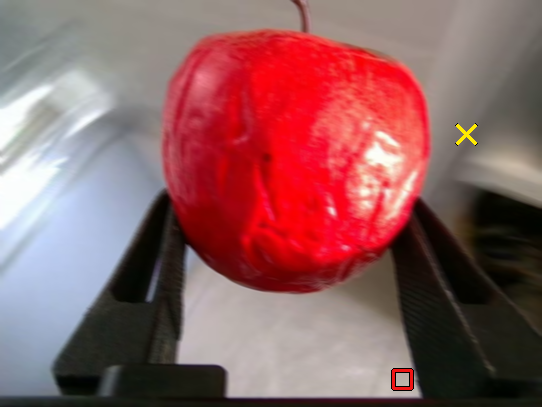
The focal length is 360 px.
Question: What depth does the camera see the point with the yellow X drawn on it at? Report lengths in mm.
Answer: The estimated depth of the point with the yellow X drawn on it from the camera is 419 millimeters.

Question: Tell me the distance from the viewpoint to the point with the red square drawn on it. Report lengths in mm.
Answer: By my estimate, the point with the red square drawn on it is 1083 millimeters from the camera.

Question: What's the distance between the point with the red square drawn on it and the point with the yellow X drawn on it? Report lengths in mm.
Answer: Taking depth into account, the point with the red square drawn on it and the point with the yellow X drawn on it are 912 millimeters apart.

